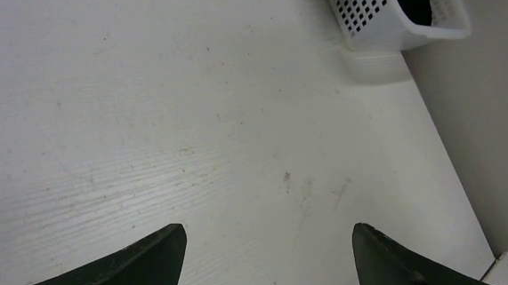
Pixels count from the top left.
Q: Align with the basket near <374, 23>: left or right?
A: right
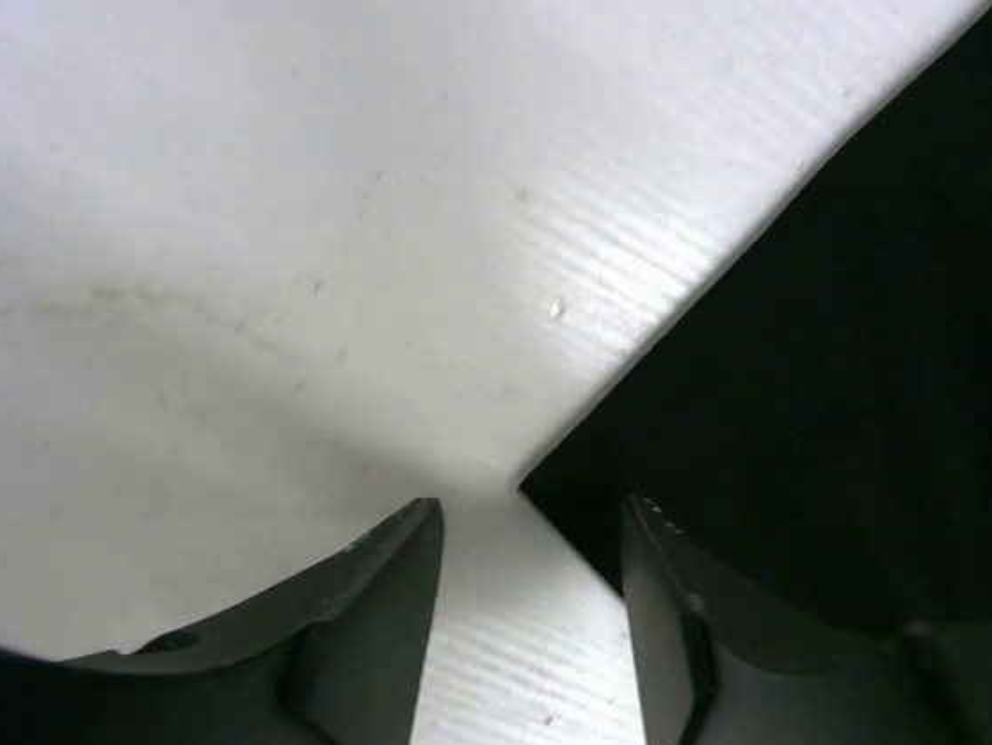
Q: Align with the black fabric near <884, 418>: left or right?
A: right
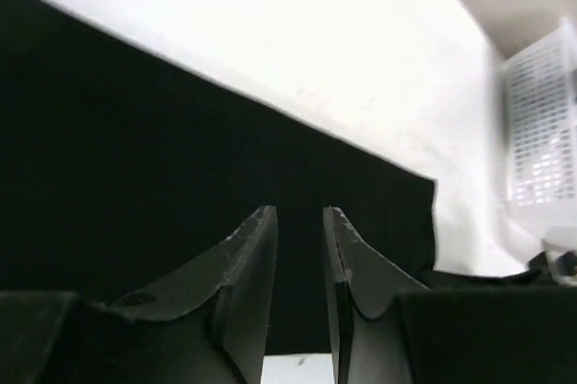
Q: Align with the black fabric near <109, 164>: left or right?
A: left
